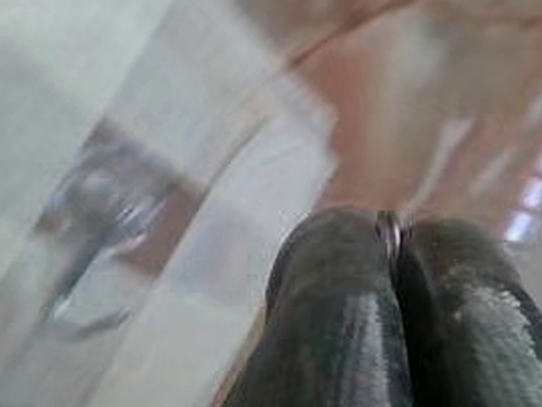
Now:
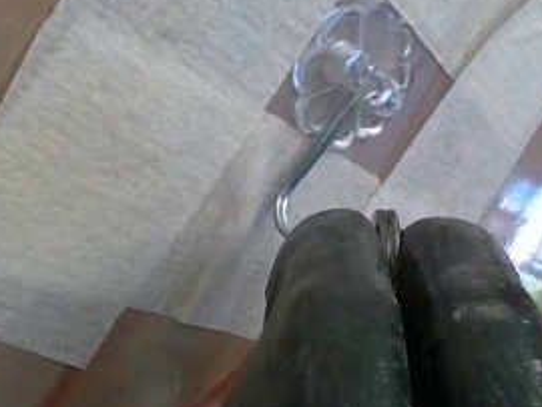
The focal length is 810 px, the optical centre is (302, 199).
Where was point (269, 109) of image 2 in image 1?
[37, 230]
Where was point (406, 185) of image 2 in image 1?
[181, 280]
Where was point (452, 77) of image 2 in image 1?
[205, 192]
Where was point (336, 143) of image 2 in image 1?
[104, 252]
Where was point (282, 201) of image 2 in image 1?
[61, 303]
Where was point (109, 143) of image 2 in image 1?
out of view
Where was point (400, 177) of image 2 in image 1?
[173, 274]
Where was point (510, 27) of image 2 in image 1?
[257, 150]
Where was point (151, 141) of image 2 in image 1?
out of view
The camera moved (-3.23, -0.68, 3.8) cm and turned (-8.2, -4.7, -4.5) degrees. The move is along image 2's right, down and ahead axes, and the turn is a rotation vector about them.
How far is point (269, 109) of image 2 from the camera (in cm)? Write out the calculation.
In image 1: (37, 230)
Lens distortion: small
With the camera's turn undone = (37, 230) rotated by (8.2, 4.7, 4.5) degrees = (110, 96)
Disparity in x = 110 − 269 = -159 px
Pixels from centre = 110 − 302 = -192 px
Depth = (focal length × move right − pixels from centre × move ahead) ÷ disparity = (810 × (-3.23) − (-192) × 3.8) ÷ (-159) = (-2616.3 − (-729.6)) ÷ (-159) = -1886.7 ÷ (-159) = 11.9 cm
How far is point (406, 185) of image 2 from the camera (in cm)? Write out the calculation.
In image 1: (181, 280)
Lens distortion: small
With the camera's turn undone = (181, 280) rotated by (8.2, 4.7, 4.5) degrees = (247, 157)
Disparity in x = 247 − 406 = -159 px
Pixels from centre = 247 − 302 = -55 px
Depth = (focal length × move right − pixels from centre × move ahead) ÷ disparity = (810 × (-3.23) − (-55) × 3.8) ÷ (-159) = (-2616.3 − (-209)) ÷ (-159) = -2407.3 ÷ (-159) = 15.1 cm
